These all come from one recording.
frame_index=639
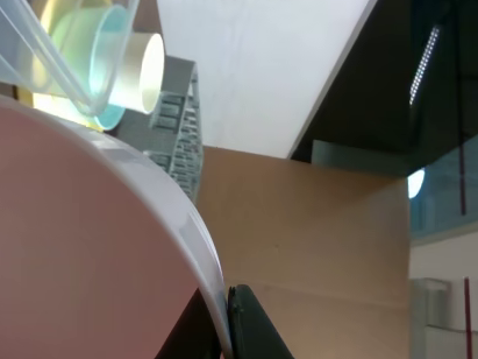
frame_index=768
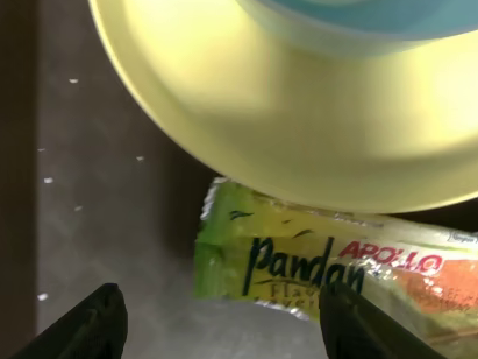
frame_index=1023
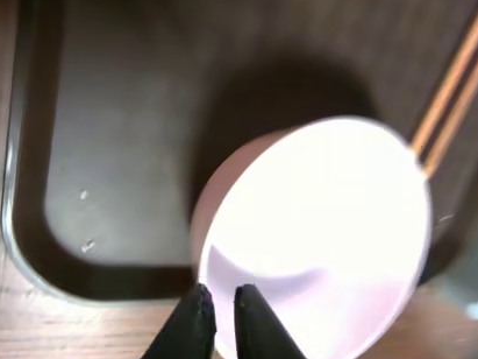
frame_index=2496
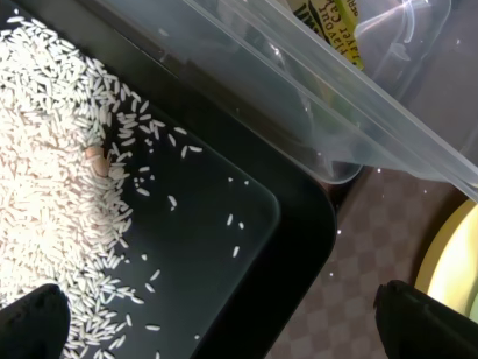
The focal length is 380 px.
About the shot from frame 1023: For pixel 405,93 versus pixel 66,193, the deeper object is pixel 405,93.
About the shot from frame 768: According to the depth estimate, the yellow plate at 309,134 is thirteen centimetres from the camera.
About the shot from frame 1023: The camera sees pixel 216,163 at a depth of nineteen centimetres.
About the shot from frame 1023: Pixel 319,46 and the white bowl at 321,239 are eleven centimetres apart.
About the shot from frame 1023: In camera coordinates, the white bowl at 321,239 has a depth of twenty-three centimetres.
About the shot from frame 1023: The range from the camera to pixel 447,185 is twenty-seven centimetres.
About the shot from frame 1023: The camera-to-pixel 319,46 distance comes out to nineteen centimetres.
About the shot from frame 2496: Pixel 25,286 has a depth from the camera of seventeen centimetres.
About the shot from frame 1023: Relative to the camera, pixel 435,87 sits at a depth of twenty-three centimetres.
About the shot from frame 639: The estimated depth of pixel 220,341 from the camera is seven centimetres.
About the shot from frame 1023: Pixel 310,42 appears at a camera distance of eighteen centimetres.
